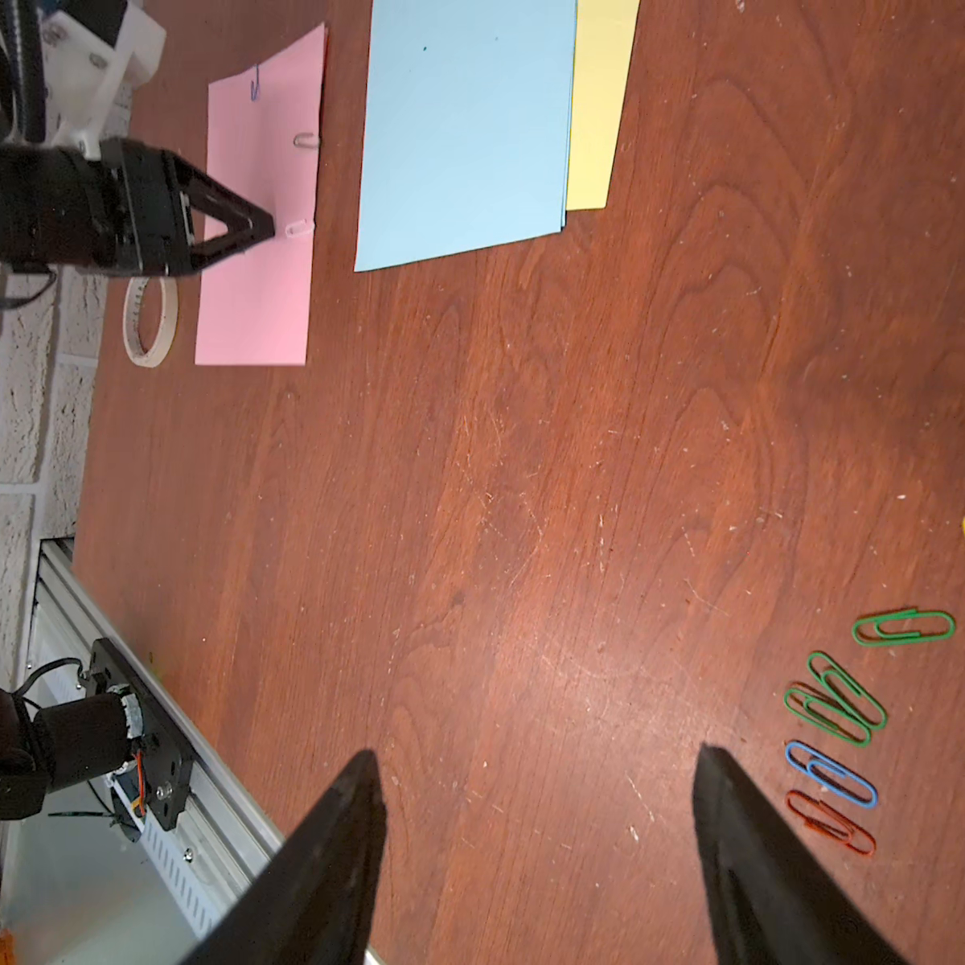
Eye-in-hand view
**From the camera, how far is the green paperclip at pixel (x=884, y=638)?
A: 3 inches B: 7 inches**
B

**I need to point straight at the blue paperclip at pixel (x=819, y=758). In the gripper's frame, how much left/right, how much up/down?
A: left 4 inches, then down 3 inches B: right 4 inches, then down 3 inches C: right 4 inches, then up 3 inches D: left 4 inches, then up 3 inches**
B

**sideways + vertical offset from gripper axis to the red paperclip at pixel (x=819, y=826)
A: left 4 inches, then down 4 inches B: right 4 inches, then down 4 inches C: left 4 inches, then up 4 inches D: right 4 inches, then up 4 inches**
B

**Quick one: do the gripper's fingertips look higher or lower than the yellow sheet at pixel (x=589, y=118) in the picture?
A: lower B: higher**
A

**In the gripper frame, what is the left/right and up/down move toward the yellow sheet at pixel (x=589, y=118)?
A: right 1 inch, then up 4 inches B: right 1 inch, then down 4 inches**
A

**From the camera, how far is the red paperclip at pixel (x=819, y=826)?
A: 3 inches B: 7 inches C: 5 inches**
B

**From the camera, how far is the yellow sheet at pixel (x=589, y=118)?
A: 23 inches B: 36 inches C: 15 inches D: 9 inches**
D

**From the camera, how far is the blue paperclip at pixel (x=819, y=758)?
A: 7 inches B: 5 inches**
A

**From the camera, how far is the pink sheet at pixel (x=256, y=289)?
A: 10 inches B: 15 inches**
B

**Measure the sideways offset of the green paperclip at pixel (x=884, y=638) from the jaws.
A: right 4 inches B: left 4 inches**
A

